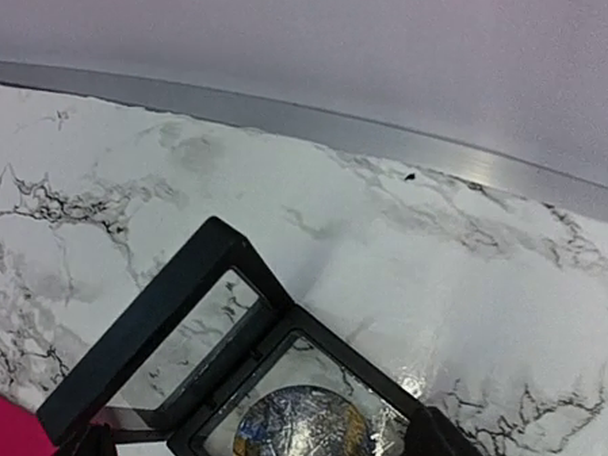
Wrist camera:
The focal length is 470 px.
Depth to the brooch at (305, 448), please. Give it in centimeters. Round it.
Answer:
Approx. 14 cm.
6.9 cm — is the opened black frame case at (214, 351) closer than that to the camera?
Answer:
No.
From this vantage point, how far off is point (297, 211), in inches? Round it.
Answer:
Approx. 7 in.
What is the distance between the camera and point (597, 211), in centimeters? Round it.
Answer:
Approx. 16 cm.
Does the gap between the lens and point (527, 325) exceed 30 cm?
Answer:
No.
